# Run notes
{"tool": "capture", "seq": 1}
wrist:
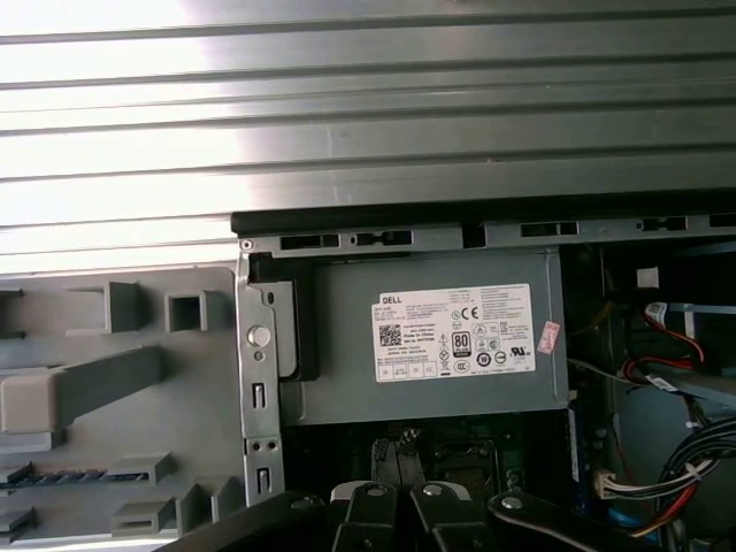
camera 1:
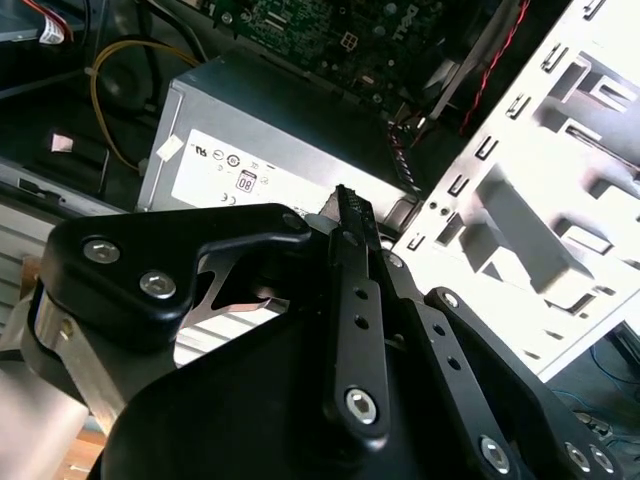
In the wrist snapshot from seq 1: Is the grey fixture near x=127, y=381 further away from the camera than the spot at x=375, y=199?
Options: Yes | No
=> No
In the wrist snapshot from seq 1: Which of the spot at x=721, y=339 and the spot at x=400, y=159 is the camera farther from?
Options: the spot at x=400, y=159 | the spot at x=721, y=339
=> the spot at x=400, y=159
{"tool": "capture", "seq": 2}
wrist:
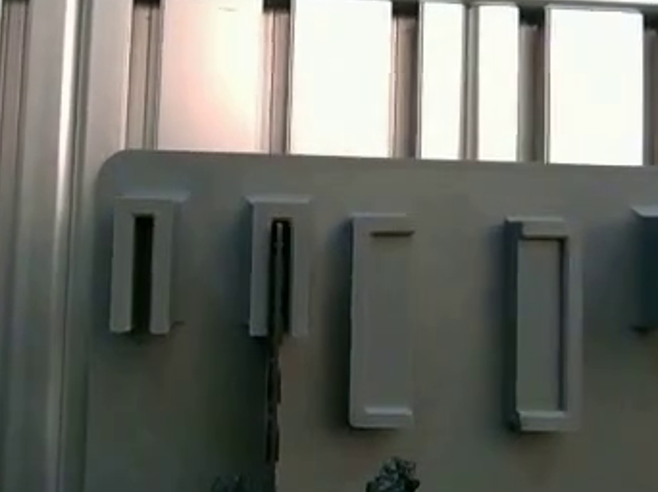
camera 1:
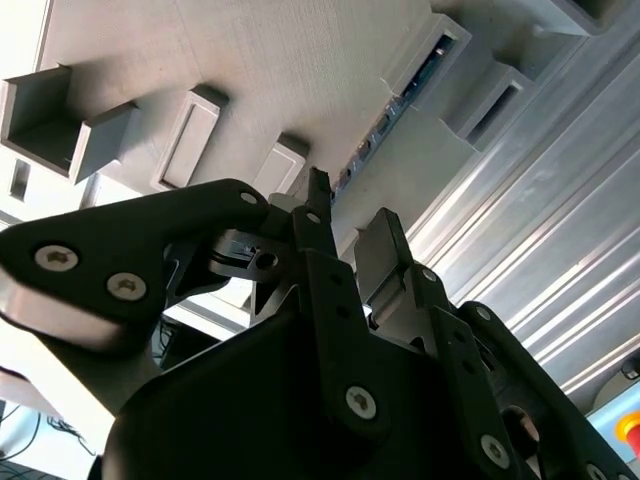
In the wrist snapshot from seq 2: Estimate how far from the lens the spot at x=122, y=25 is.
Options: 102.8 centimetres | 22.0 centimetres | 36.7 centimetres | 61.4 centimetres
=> 22.0 centimetres
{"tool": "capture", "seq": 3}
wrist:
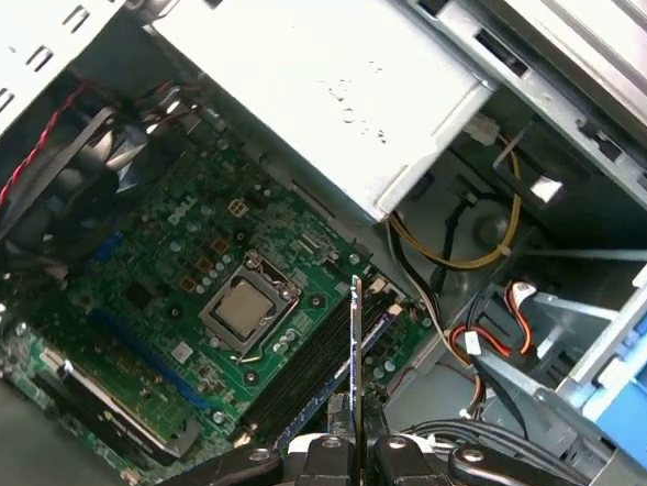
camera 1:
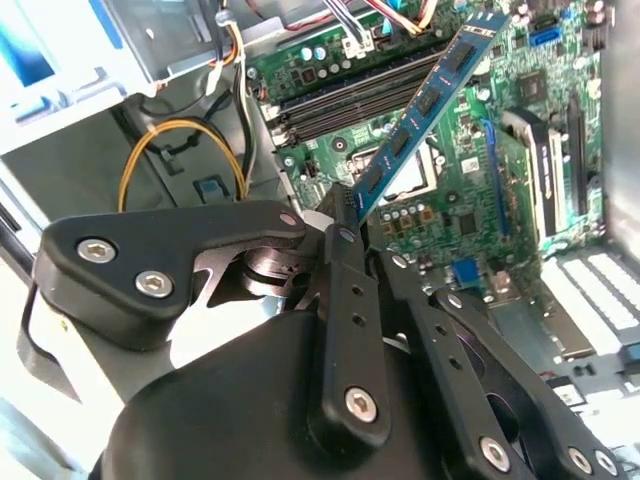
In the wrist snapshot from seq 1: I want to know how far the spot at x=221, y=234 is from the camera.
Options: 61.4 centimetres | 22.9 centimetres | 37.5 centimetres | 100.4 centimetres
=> 37.5 centimetres
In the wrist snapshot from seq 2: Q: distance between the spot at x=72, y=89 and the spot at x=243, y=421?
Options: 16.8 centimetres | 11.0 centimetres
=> 11.0 centimetres
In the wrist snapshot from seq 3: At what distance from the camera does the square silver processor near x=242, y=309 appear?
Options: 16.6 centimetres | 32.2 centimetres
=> 32.2 centimetres
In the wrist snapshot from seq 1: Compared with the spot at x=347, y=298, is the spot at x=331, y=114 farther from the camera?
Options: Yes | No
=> Yes
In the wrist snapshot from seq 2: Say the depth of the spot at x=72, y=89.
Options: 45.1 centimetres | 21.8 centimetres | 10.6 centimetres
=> 21.8 centimetres
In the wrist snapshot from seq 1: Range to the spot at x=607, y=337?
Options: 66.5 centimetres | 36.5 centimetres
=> 36.5 centimetres
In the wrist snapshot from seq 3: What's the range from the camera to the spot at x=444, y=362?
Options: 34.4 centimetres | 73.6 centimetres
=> 34.4 centimetres
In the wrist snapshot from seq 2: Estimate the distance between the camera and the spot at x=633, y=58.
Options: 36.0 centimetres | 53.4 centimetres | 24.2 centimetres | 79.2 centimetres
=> 24.2 centimetres
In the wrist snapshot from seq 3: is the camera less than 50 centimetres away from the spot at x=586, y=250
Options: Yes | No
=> Yes
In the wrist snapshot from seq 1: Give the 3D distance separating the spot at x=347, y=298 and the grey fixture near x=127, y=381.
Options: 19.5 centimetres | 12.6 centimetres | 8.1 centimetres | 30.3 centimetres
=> 19.5 centimetres
